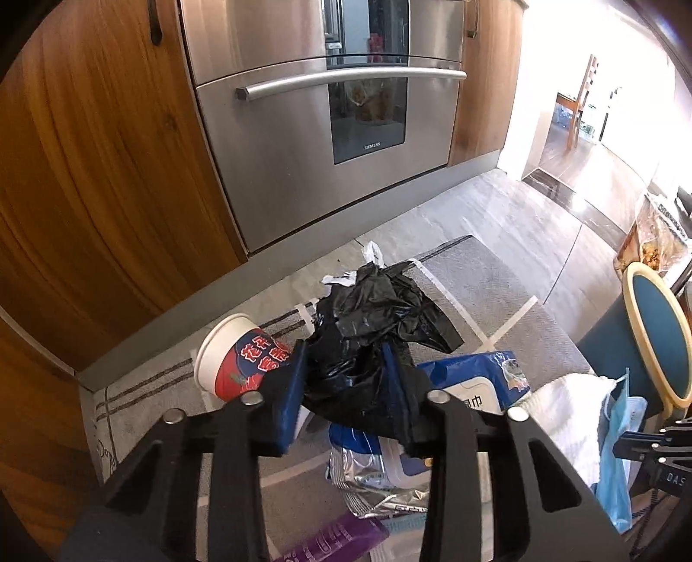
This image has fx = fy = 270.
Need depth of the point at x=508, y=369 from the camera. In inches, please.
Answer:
6.9 in
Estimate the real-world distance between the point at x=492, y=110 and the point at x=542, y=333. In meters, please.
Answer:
0.782 m
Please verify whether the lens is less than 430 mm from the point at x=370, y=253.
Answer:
yes
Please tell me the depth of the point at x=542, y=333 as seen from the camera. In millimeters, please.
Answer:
210 mm
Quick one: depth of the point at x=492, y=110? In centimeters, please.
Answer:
61.4 cm
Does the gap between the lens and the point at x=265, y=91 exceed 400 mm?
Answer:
no
